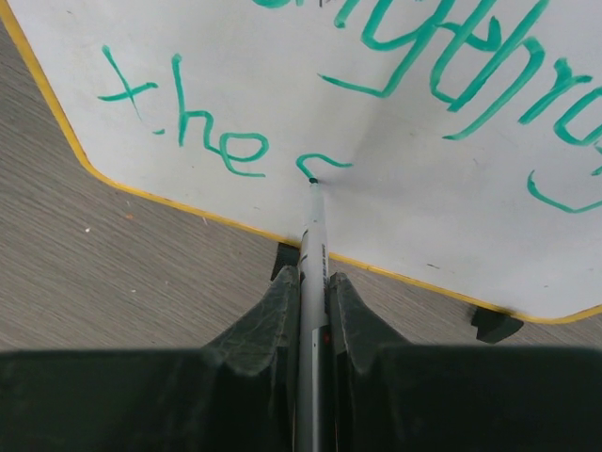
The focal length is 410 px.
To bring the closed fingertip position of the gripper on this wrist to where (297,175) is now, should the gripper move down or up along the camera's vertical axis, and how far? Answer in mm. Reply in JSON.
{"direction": "up", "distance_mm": 42}

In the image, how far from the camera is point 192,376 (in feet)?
0.12

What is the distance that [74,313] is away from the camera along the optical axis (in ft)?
0.94

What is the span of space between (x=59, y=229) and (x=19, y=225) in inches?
1.06

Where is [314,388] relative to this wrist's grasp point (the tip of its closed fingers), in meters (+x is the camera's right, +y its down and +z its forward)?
(-0.003, 0.018, -0.054)

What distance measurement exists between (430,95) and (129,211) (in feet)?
0.71

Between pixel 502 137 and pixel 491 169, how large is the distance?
0.050 ft

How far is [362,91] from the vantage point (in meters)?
0.13

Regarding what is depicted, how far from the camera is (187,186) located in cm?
21.2

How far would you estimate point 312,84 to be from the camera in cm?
13.2

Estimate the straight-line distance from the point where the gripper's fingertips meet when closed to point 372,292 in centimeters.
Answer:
13.3

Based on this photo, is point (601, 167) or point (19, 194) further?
point (19, 194)

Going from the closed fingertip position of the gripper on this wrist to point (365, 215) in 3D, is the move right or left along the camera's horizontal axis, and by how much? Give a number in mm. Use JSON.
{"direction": "right", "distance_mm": 25}

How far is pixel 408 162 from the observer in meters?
0.15

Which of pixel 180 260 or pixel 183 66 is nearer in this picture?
pixel 183 66

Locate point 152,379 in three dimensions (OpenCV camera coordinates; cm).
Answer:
(-1.2, 1.3, 3.4)

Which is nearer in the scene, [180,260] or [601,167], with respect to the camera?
[601,167]

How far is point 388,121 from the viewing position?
0.445 feet

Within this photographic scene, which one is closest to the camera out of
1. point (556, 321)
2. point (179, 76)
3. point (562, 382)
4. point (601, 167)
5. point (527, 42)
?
point (562, 382)

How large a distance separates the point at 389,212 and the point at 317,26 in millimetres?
91

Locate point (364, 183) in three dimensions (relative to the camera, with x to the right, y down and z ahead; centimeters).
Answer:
(2.7, -1.8, 16.9)

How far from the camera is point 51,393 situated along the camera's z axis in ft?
0.11

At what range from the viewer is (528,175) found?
0.14 m

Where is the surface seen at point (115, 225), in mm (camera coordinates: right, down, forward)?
(-122, 0, 275)

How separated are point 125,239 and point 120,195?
0.096ft

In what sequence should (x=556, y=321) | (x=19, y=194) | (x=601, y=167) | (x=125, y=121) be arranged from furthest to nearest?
(x=19, y=194)
(x=556, y=321)
(x=125, y=121)
(x=601, y=167)

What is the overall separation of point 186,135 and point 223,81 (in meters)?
0.04
